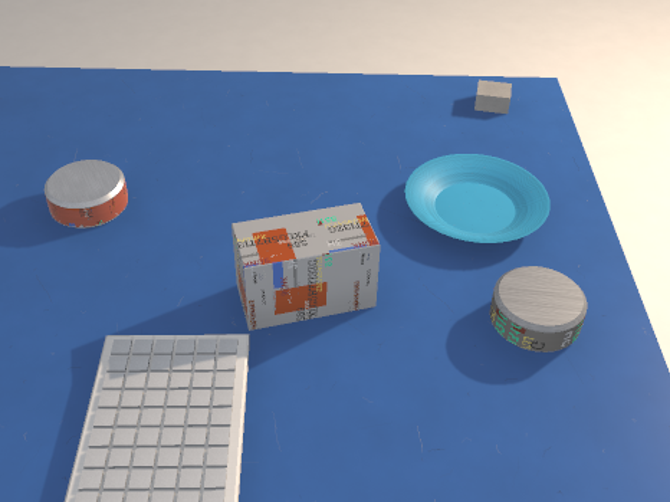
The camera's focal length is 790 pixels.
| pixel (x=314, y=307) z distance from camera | 74.7 centimetres |
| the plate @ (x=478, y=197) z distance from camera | 89.4 centimetres |
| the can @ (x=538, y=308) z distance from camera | 72.5 centimetres |
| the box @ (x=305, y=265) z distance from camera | 70.8 centimetres |
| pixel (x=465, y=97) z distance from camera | 106.1 centimetres |
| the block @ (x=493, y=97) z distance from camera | 101.9 centimetres |
